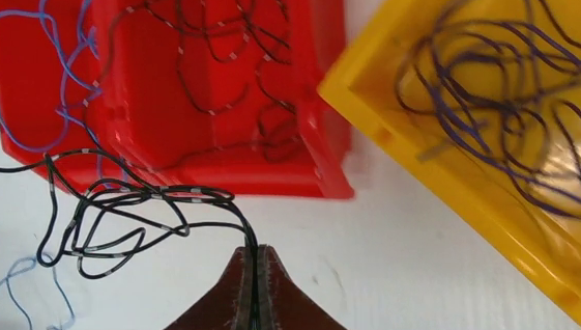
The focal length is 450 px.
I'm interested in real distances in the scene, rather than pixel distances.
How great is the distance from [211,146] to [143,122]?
0.200 ft

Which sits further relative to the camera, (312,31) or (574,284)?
(312,31)

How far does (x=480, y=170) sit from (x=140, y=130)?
180 mm

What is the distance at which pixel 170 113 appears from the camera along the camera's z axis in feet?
0.896

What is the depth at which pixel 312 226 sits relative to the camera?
293 millimetres

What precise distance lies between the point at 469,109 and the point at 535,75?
0.105 ft

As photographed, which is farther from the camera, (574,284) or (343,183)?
(343,183)

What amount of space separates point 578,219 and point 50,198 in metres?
0.409

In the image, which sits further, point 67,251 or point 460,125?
point 67,251

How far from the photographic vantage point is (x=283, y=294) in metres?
0.098

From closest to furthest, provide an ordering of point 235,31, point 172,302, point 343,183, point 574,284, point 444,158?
1. point 574,284
2. point 444,158
3. point 343,183
4. point 235,31
5. point 172,302

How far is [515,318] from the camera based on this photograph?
247 mm

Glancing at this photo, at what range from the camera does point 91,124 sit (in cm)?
33.4

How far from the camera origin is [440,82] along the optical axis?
0.777 ft

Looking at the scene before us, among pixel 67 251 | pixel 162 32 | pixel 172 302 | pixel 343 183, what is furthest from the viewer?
pixel 67 251

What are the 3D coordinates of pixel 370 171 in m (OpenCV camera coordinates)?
(0.046, 0.004, 0.273)

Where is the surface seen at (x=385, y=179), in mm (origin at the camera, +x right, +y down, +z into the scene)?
(55, 8, 269)

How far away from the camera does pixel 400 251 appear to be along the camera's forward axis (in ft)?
0.886

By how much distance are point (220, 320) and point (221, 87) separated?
0.237 m

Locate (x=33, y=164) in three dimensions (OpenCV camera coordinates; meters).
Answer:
(-0.190, -0.001, 0.317)

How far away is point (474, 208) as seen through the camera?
0.570 feet

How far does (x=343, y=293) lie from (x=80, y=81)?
0.826ft

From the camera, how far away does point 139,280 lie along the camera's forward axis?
0.368 m
